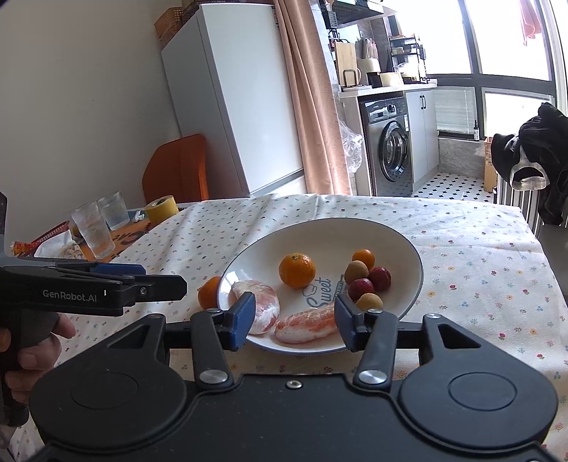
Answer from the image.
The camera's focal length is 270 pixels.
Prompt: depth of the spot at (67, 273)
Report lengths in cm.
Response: 12.3

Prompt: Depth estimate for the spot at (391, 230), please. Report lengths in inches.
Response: 11.5

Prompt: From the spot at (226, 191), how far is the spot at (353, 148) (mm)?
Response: 730

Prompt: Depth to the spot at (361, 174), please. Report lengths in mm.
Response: 1598

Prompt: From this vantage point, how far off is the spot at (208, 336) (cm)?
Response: 7.6

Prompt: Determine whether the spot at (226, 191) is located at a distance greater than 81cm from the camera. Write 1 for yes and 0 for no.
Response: 1

